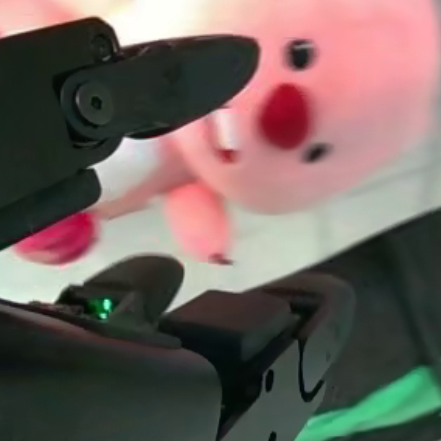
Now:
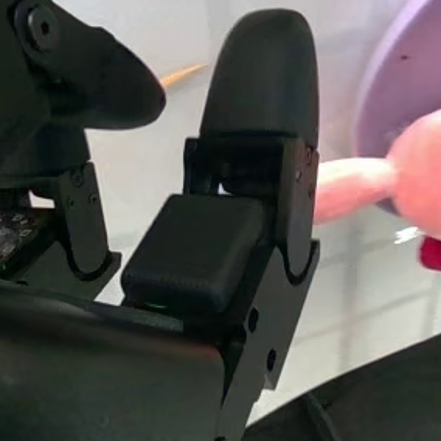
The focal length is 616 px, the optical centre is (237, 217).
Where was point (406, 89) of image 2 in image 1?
out of view
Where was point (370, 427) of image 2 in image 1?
out of view
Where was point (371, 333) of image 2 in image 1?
out of view
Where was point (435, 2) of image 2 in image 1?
out of view
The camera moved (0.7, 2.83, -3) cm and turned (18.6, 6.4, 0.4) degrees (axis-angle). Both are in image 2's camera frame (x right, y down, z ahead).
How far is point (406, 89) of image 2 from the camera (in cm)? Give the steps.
In image 1: out of view, so can't triangulate
Depth by eye ≈ 34.7 cm
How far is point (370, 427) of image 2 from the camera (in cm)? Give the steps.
In image 1: out of view, so can't triangulate
Depth by eye ≈ 81.1 cm
